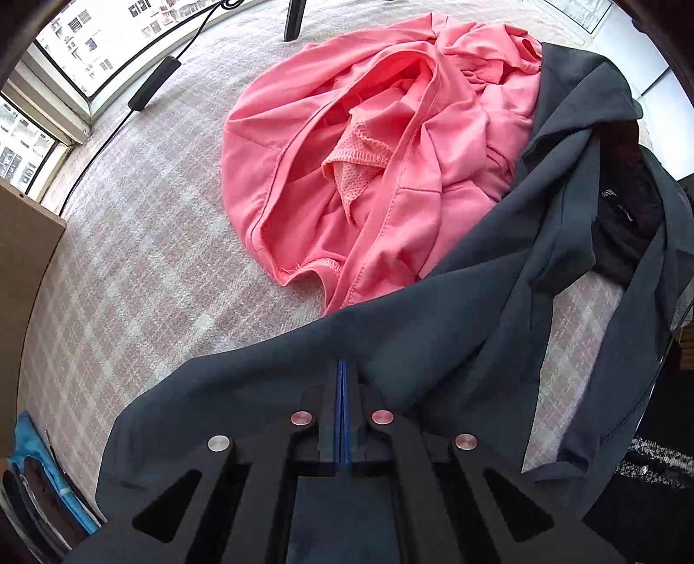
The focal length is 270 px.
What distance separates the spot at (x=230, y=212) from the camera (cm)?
13.9 centimetres

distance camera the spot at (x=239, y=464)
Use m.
0.057 metres

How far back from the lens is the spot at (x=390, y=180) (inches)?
4.9 inches

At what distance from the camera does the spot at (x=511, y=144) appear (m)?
0.131 metres

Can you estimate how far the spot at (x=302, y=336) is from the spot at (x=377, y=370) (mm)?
37 millimetres

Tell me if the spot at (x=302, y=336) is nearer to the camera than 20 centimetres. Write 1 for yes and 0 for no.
1

